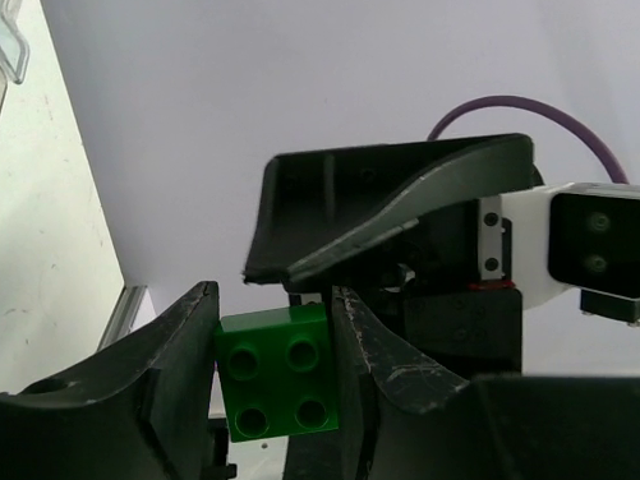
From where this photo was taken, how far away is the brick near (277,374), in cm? Approx. 13.2 cm
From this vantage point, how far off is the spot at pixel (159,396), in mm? Approx. 82 mm
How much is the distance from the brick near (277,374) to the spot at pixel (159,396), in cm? Approx. 5.3 cm
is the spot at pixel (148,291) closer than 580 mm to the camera No
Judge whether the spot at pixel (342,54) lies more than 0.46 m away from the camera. Yes
